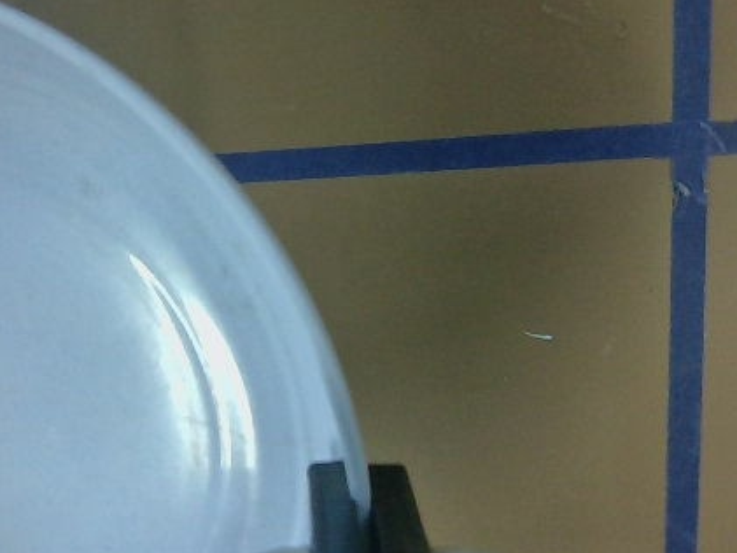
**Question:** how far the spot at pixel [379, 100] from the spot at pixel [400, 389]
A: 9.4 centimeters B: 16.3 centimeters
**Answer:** A

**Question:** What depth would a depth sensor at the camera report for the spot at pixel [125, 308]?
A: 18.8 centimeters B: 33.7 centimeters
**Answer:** A

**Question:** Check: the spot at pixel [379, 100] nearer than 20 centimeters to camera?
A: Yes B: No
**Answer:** B

